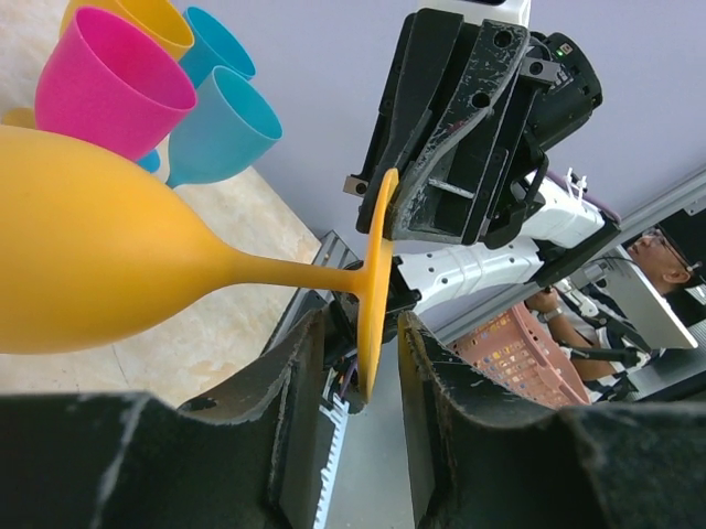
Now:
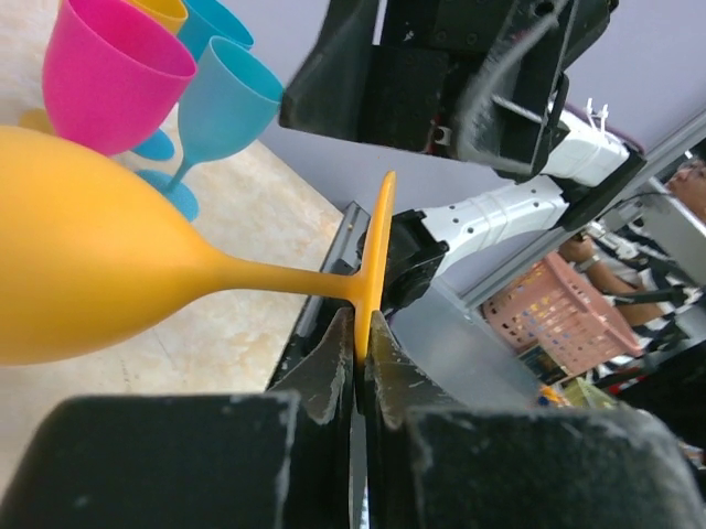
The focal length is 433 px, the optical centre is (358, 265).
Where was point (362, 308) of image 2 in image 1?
moved
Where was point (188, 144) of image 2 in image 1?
[175, 164]
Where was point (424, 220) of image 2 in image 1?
[400, 267]
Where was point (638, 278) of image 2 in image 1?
[595, 335]
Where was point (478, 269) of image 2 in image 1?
[446, 312]
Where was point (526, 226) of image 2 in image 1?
[500, 279]
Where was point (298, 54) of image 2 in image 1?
[296, 83]
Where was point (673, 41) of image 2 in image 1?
[646, 125]
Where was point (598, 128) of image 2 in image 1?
[576, 197]
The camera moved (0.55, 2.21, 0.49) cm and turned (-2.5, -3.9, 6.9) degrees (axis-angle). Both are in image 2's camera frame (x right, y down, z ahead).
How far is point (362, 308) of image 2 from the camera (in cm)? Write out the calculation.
Same point in image 1: it moved, so can't triangulate
Depth by eye ≈ 12.8 cm
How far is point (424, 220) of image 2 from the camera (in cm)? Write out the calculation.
Same point in image 1: (400, 267)
Lens distortion: small
Corrected for the turn = (400, 267) rotated by (2.5, 3.9, -6.9) degrees = (429, 241)
Disparity in y = 241 - 220 = 21 px
Pixels from centre = 241 - 265 = -24 px
Depth = (focal length × move down - pixels from centre × move ahead) / disparity = (433 × 2.21 - (-24) × 0.49) / 21 = (956.93 - (-11.76)) / 21 = 968.69 / 21 = 46.1 cm
